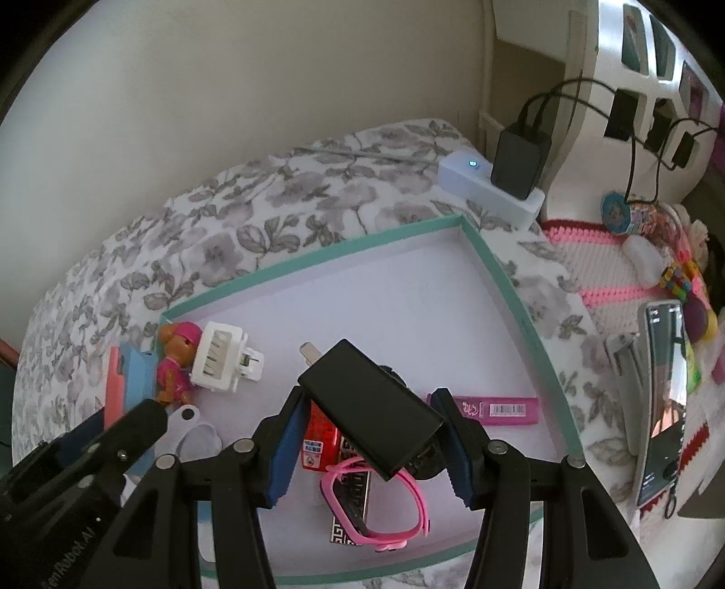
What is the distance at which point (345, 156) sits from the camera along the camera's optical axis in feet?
1.062

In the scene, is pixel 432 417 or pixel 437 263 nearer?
pixel 432 417

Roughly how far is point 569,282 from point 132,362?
0.322 m

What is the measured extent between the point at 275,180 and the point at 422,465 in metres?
0.351

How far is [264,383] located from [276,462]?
133 millimetres

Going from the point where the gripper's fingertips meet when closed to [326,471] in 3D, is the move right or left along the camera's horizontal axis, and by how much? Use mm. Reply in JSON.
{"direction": "left", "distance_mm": 26}

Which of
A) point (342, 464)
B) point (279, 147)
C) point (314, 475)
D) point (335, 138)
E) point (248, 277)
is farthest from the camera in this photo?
point (279, 147)

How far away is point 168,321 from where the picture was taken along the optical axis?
0.214m

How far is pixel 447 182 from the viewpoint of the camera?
261mm

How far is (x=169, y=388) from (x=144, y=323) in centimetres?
14.3

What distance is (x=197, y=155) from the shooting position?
1.135ft

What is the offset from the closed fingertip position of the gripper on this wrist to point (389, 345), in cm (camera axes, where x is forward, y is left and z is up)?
(7.0, -1.4, 1.8)

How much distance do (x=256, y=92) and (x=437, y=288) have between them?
15.72 inches

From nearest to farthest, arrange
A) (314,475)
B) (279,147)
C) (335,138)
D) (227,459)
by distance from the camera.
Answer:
(227,459), (314,475), (335,138), (279,147)

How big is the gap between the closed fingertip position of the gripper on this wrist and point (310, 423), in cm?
5.6

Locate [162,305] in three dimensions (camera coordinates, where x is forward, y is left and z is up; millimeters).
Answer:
(250, 229, 16)

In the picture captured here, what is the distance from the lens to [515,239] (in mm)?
232

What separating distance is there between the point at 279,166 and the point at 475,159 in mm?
257

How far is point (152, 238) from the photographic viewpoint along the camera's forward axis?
0.318 metres

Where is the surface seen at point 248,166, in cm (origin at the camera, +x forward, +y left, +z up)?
(35.1, 18.2, 23.2)

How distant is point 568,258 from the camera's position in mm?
227

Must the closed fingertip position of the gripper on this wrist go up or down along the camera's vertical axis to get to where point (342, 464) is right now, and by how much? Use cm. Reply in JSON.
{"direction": "down", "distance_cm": 4.4}

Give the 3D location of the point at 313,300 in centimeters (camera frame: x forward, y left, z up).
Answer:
(22.3, 4.4, 1.5)

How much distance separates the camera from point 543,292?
204 mm

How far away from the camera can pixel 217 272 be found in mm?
258

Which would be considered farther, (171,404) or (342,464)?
(171,404)

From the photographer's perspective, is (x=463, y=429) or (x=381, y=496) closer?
(x=463, y=429)
